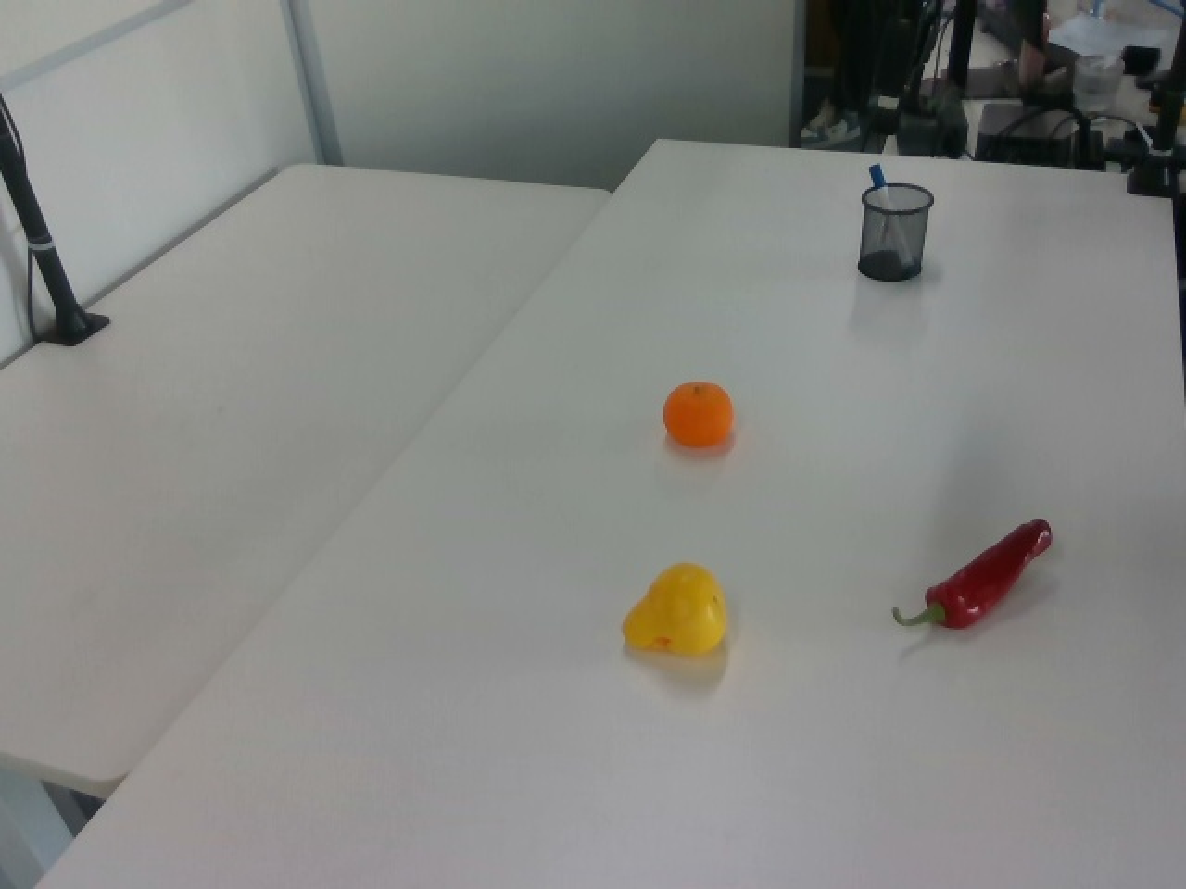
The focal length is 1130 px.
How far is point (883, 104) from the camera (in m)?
1.000
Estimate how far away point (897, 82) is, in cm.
97.0
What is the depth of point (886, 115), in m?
1.004
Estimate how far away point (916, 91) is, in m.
1.080
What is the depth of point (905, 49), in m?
0.954
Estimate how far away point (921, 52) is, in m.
0.983
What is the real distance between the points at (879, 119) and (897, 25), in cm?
8.6
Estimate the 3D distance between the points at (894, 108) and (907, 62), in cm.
4.9
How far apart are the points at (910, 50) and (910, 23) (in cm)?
2.2
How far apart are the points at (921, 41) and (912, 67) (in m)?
0.024
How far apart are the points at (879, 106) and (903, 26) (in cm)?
7.9
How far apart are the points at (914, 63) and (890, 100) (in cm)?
3.6
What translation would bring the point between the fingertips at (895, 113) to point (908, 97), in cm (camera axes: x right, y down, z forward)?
2.0, -2.4, 2.9
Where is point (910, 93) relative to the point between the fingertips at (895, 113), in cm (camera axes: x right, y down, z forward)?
2.1, -2.7, 2.6
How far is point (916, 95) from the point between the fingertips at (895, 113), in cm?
4.4
